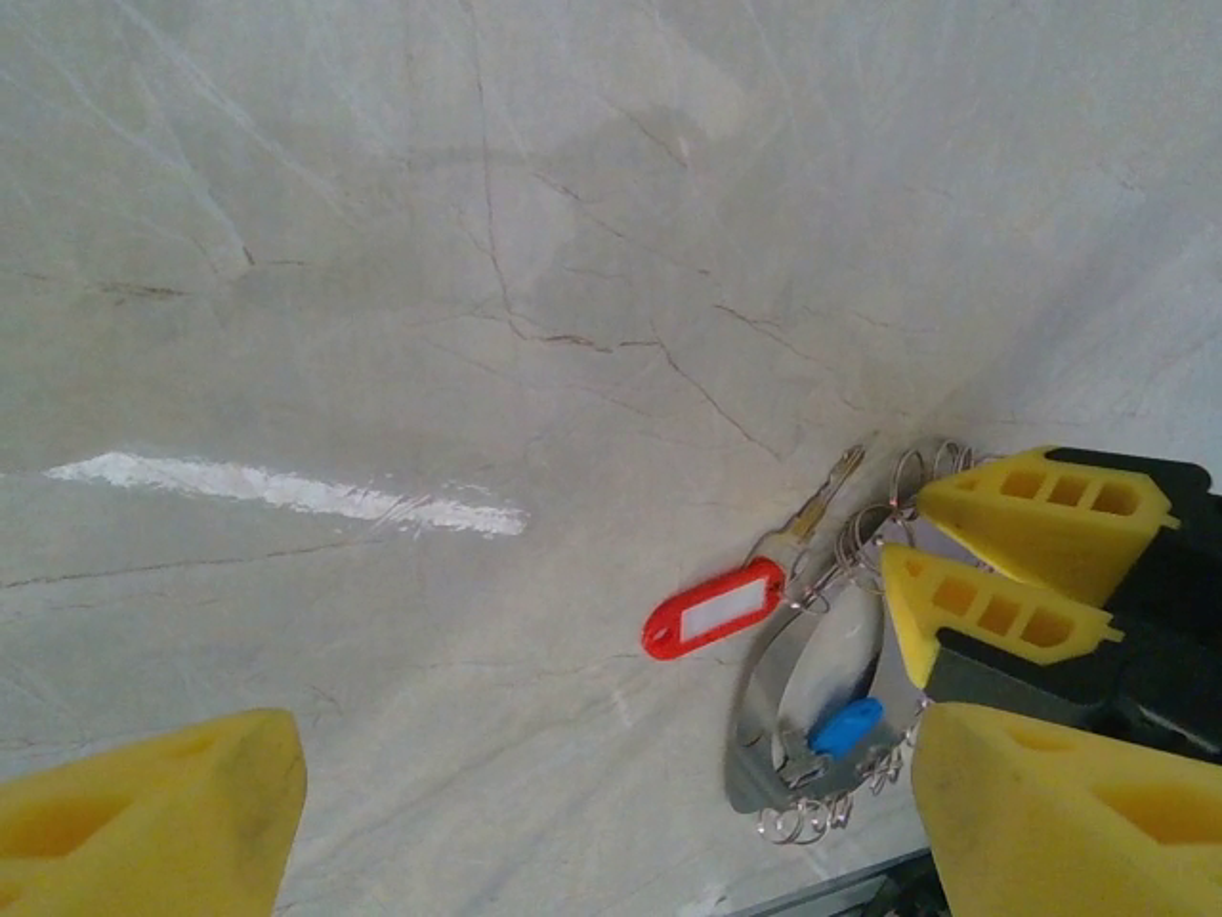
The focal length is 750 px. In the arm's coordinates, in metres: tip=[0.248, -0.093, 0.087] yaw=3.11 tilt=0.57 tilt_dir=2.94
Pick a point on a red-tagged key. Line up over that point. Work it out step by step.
Red-tagged key: pixel (736, 600)
Spot straight below the gripper: (405, 481)
Error right in the image ≈ 0.089 m
Error up in the image ≈ -0.071 m
Image right, in the arm's axes = (cos(yaw), sin(yaw)) = (cos(3.11), sin(3.11)) = (-1.000, 0.032)
Image up, in the arm's axes = (-sin(yaw), cos(yaw)) = (-0.032, -1.000)
Move = error right · image right + error up · image up = 0.089 · (-1.000, 0.032) + (-0.071) · (-0.032, -1.000) = (-0.087, 0.074) m
New position = tip + move = (0.248, -0.093) + (-0.087, 0.074) = (0.161, -0.019) m
Length of the move = √((-0.087)² + 0.074²) = 0.114 m
Lined up to begin with (within 0.02 m)? 0.114 ≥ 0.02, so no
